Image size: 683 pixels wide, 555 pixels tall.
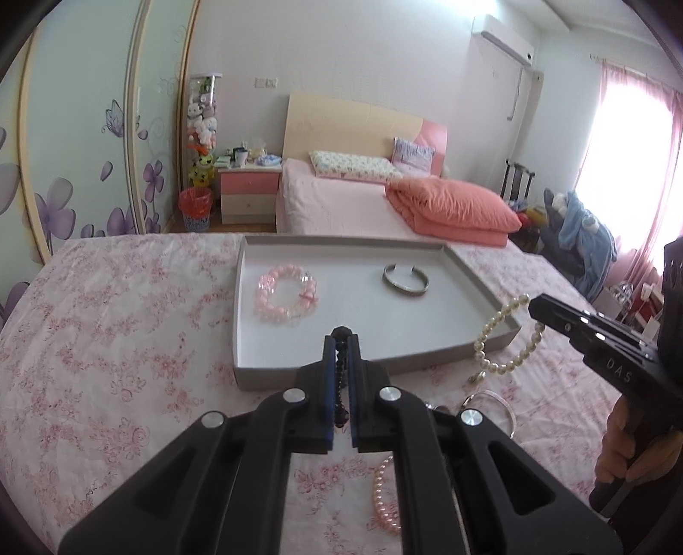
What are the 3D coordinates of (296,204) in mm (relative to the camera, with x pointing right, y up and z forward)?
(-229, 371, 1303)

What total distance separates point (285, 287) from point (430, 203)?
1.053m

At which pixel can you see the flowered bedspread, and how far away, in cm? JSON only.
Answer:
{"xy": [128, 343], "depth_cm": 19.8}

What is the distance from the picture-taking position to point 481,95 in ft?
6.436

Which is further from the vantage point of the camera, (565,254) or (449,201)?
(565,254)

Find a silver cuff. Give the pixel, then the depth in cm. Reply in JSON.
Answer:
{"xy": [405, 280], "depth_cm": 37.1}

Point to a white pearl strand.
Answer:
(505, 338)

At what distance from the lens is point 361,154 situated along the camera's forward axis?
2077mm

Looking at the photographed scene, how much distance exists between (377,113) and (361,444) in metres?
2.344

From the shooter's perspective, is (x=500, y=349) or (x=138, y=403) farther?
(x=500, y=349)

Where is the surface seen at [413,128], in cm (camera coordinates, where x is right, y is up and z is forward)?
(64.7, 133.7, 202.8)

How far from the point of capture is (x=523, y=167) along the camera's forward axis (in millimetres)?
2049

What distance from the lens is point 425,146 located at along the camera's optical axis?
213.2 centimetres

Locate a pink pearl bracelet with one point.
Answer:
[385, 497]

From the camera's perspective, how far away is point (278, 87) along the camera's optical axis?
1.639 meters

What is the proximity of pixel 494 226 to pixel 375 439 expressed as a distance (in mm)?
1498

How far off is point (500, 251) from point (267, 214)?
5.613 feet

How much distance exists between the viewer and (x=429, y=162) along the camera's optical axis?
6.983ft

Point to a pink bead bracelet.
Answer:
(286, 295)

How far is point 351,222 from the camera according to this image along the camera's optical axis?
4.044 ft

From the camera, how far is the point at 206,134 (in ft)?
5.080

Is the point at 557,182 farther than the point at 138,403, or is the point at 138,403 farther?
the point at 557,182
